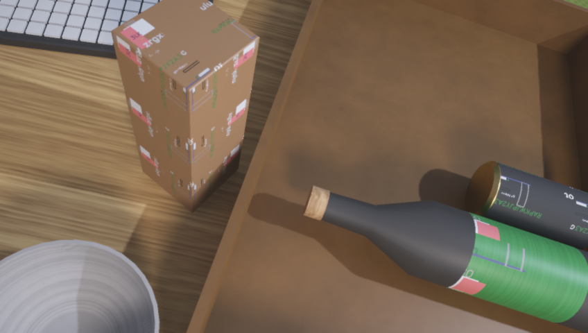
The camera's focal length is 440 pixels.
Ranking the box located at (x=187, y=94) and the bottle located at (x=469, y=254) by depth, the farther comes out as the bottle.
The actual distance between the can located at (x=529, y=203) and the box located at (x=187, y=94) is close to 358 mm.
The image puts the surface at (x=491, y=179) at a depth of 453 mm.
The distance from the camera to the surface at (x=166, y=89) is 289 mm.
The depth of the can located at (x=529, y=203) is 442 mm.
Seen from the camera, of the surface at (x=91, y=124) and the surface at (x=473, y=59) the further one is the surface at (x=473, y=59).
